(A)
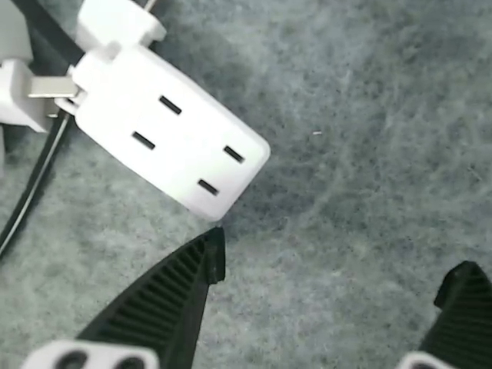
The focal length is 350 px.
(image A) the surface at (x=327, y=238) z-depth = 5.0 inches
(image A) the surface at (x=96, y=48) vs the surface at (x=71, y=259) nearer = The surface at (x=96, y=48)
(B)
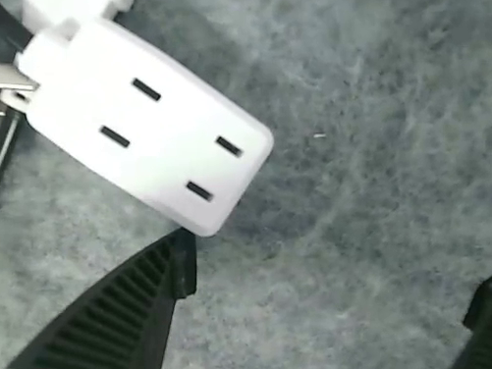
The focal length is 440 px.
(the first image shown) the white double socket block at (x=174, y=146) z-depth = 3.9 inches
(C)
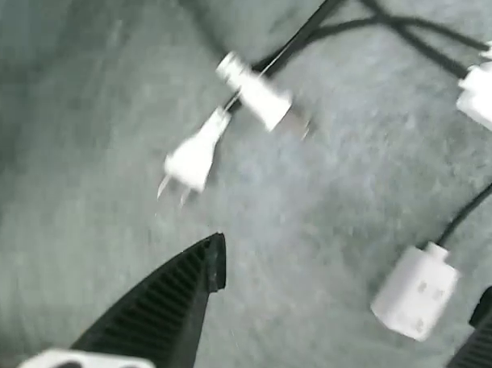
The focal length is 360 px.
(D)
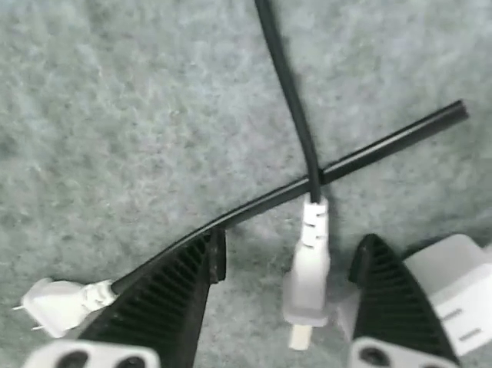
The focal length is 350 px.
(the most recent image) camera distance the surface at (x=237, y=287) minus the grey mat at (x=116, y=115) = 1.1 inches
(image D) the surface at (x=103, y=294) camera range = 5.2 inches
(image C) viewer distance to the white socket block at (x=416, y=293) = 8.4 inches
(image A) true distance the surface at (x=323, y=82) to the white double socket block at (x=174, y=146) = 2.1 inches
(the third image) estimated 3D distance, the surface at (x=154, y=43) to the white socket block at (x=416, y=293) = 7.9 inches
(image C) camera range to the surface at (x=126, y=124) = 7.7 inches
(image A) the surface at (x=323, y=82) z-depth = 4.5 inches
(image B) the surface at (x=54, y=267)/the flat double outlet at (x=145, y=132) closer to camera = The flat double outlet at (x=145, y=132)
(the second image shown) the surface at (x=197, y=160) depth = 3.9 inches
